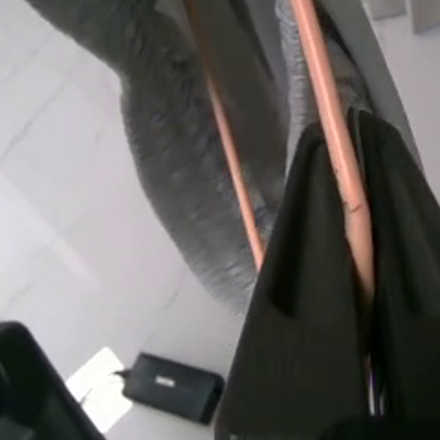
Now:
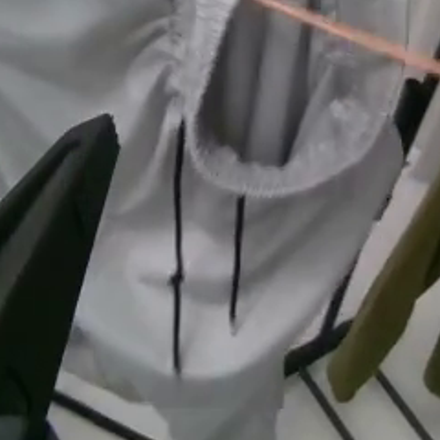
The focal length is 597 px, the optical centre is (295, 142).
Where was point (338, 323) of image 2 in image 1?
out of view
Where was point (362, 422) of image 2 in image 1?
out of view
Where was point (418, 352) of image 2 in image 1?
out of view
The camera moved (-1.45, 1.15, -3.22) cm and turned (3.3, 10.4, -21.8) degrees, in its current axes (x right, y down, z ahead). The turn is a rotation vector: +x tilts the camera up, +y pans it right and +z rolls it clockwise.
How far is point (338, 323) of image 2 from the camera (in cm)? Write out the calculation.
Same point in image 1: out of view, so can't triangulate
Depth by eye ≈ 133.1 cm
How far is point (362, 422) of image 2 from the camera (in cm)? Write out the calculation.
Same point in image 1: out of view, so can't triangulate
Depth by eye ≈ 121.4 cm
